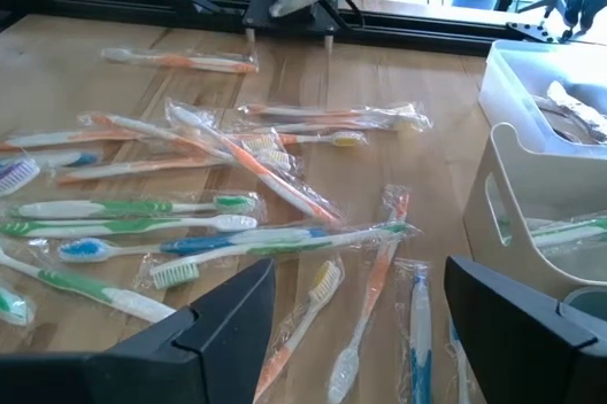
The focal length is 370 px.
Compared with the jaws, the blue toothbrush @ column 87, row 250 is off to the left.
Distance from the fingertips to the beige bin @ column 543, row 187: 0.272 meters.
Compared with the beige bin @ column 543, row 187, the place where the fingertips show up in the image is lower.
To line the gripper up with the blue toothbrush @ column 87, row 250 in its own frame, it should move 0.176 meters to the left and 0.061 meters down.
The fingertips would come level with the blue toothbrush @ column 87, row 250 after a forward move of 0.128 meters.
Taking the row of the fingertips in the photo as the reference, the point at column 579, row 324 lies below it.
